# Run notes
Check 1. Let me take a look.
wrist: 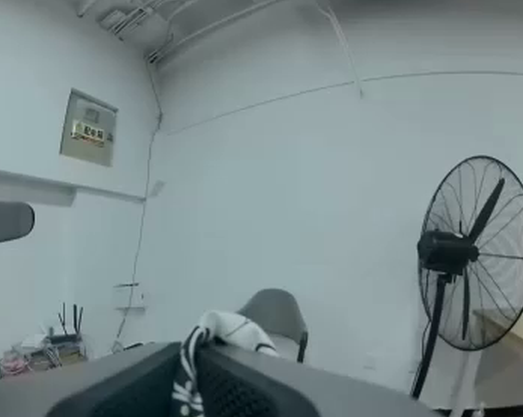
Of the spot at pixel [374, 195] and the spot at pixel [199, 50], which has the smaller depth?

The spot at pixel [374, 195]

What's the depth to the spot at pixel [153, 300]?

1.92m

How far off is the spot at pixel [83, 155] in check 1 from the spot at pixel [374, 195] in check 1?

2.14m

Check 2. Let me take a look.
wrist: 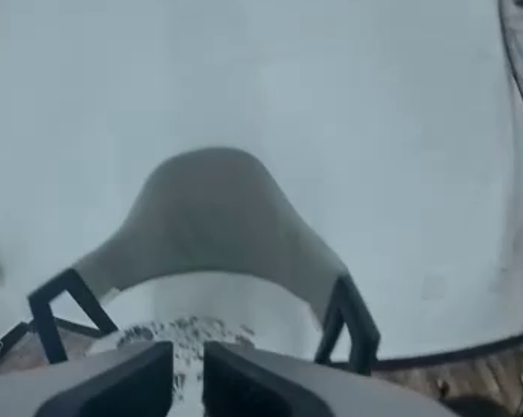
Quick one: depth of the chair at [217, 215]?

0.50m

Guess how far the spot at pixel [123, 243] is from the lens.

0.43m

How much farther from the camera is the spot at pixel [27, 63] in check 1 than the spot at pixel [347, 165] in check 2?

0.40m

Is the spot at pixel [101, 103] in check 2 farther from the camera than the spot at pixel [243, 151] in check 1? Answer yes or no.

No

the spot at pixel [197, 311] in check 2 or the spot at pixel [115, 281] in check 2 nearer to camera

The spot at pixel [115, 281] in check 2

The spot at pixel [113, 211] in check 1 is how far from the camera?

1.69m

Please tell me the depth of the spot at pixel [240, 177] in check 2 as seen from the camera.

0.49m

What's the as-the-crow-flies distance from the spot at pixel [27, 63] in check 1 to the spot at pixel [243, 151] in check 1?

1.87m

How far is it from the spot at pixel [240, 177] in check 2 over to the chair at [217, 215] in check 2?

0.10m

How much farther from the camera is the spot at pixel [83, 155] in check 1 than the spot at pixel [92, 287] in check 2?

1.07m

